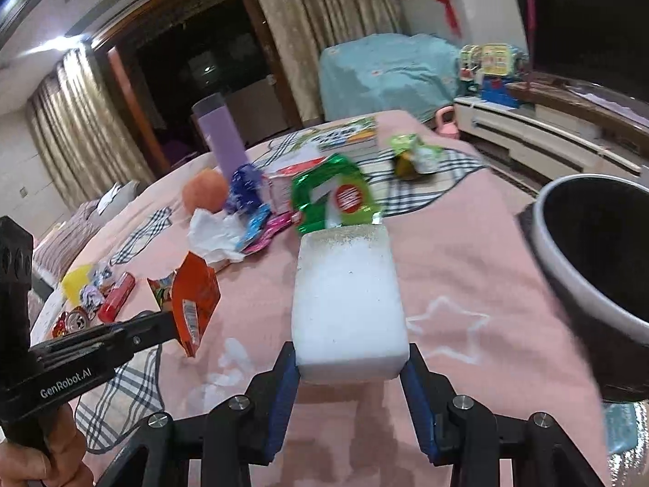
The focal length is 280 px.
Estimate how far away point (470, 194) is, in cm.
26.1
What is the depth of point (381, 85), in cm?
134.0
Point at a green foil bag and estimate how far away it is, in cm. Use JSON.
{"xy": [332, 194], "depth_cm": 23.3}
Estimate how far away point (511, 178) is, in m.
1.121
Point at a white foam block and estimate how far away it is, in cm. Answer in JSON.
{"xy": [348, 318], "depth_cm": 10.8}
